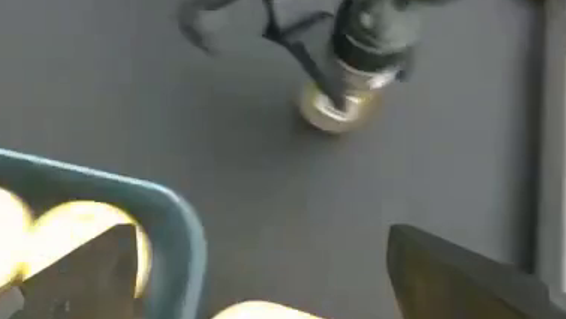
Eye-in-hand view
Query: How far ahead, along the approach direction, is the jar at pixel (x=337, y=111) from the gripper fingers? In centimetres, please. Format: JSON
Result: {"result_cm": 23.2}
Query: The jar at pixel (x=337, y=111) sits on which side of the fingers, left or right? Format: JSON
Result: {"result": "right"}
